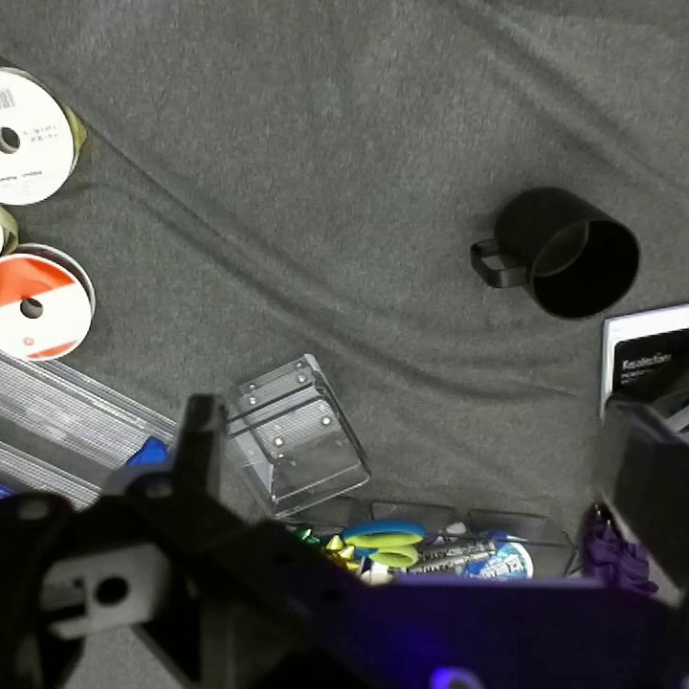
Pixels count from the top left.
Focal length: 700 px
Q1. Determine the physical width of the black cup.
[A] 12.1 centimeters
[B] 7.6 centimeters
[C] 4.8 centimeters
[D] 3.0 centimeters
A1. [A]

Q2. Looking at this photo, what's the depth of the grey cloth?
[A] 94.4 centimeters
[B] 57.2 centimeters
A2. [B]

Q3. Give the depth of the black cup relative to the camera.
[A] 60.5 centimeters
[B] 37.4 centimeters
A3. [A]

